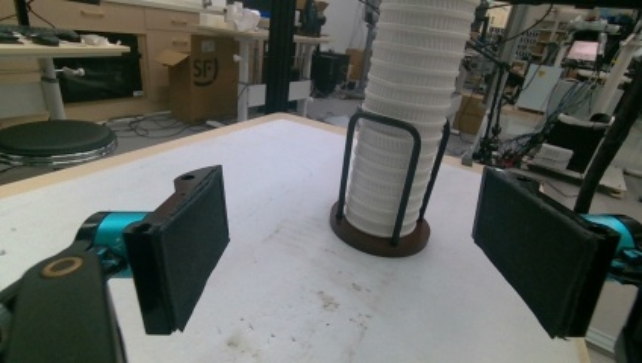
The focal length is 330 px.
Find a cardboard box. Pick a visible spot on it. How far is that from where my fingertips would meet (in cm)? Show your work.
Where the fingertips would meet: at (349, 202), depth ≈ 11.4 cm
Cardboard box: at (203, 68), depth ≈ 241.7 cm
Forward = object depth − fingertip depth = 241.7 − 11.4 = 230.3 cm
Right of the fingertips ≈ -87.6 cm
Down from the fingertips ≈ -83.7 cm
Total distance = √(forward² + right² + down²) = √(230.3² + (-87.6)² + (-83.7)²) = 260.2 cm
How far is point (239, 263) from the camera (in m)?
0.28
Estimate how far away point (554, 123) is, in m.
2.45
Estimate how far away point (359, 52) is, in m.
4.73
